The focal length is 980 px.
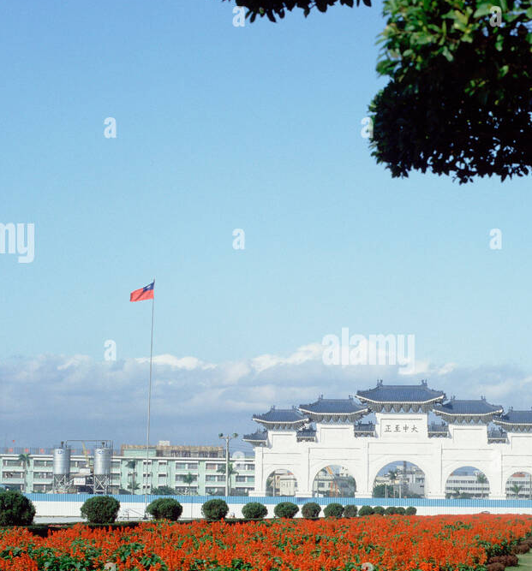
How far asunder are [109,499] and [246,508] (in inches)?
450

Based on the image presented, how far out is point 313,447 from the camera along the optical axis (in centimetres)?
6184

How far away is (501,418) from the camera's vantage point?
6298 centimetres

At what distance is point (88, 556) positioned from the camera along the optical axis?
547 inches

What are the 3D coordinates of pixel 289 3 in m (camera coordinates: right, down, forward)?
(0.17, -1.93, 7.03)

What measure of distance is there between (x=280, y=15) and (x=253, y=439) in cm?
5734

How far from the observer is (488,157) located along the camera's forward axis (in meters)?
7.23

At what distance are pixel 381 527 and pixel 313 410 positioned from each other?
4389 cm

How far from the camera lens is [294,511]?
42.7m

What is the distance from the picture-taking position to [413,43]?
5.07m

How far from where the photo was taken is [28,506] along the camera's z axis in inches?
1062

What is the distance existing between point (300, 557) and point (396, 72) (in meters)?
8.15

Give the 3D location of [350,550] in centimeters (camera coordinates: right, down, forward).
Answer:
(114, 359, 1300)

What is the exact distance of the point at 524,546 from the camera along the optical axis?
28.1m

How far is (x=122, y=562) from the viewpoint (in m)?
13.3

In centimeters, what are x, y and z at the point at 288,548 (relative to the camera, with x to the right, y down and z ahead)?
(30, 364, 1331)

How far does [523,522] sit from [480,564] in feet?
60.4
